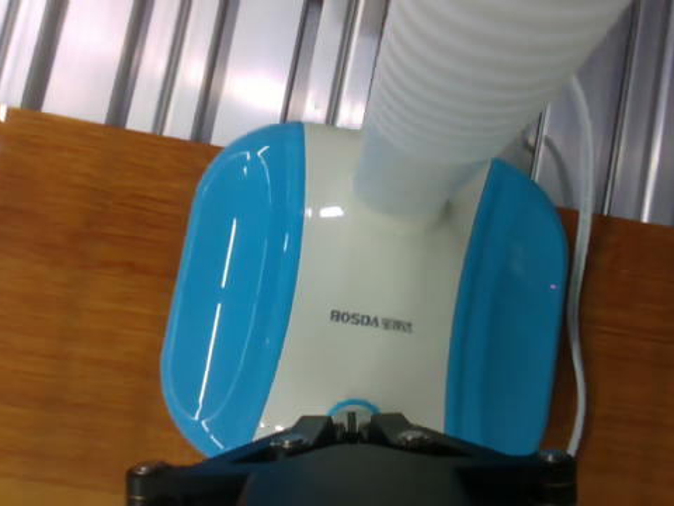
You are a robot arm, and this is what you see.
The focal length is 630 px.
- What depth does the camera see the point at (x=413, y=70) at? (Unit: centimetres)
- 11.9 cm
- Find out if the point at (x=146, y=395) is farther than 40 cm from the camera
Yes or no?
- no
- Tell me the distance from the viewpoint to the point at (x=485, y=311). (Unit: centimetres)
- 26.0 cm
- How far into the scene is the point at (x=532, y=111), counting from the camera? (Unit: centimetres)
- 12.5 cm
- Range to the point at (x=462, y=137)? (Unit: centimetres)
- 13.6 cm
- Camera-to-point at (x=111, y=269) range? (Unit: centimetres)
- 28.6 cm
